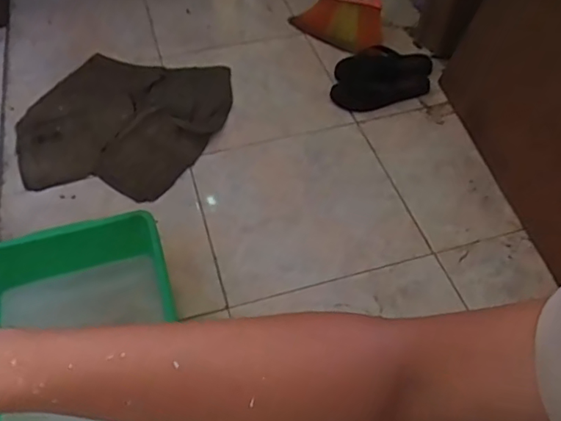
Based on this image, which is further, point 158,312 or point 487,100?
point 487,100

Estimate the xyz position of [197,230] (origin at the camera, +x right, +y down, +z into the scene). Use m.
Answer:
(-0.165, 0.040, 1.090)

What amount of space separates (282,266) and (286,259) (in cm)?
1.6

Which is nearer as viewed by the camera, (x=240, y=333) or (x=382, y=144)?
(x=240, y=333)

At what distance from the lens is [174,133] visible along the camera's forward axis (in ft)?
4.036

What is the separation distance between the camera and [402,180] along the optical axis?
1.202 meters

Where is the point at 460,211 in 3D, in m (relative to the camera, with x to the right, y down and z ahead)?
(0.368, 0.002, 1.112)

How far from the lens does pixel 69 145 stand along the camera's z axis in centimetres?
121.8

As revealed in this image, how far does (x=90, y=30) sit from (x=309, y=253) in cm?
109.8

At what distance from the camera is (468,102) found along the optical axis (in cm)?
126.5

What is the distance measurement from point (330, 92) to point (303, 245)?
0.497 m

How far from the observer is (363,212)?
3.613ft

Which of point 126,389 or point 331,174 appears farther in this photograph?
point 331,174

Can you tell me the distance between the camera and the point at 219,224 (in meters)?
1.098

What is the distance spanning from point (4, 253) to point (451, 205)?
0.852m

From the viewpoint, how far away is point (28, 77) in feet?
5.315

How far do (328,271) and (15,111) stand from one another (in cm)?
90.8

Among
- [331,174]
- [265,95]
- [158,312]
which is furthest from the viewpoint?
[265,95]

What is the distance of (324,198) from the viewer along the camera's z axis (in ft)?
3.685

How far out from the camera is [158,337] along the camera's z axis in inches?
12.16

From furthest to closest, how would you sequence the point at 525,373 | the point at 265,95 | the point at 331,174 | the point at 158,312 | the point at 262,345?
1. the point at 265,95
2. the point at 331,174
3. the point at 158,312
4. the point at 262,345
5. the point at 525,373

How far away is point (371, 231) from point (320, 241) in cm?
10.8

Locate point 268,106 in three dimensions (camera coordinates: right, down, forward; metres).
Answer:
(-0.029, -0.251, 1.323)
